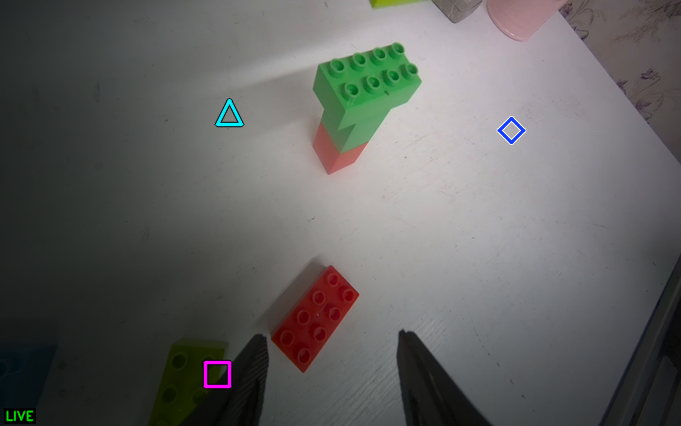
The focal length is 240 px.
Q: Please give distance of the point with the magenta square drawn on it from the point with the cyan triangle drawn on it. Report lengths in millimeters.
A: 192
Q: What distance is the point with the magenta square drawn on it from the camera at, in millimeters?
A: 145
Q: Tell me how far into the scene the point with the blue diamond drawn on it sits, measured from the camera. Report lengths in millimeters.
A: 322
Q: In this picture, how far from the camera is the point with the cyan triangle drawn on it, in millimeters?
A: 217
